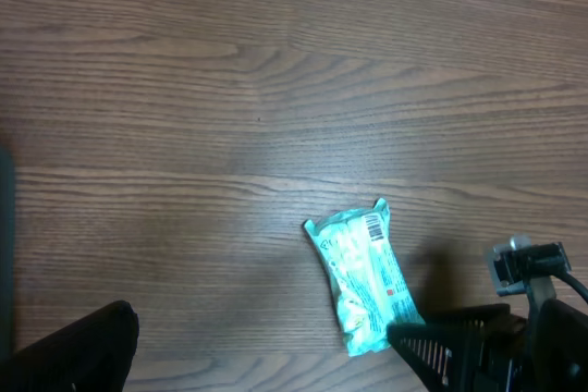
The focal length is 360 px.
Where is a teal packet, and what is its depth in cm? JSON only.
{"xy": [374, 304], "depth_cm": 31.0}
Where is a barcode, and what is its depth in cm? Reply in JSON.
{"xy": [371, 218], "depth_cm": 32.0}
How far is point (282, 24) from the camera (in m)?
0.34
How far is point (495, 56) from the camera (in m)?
0.38
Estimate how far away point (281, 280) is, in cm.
32.3
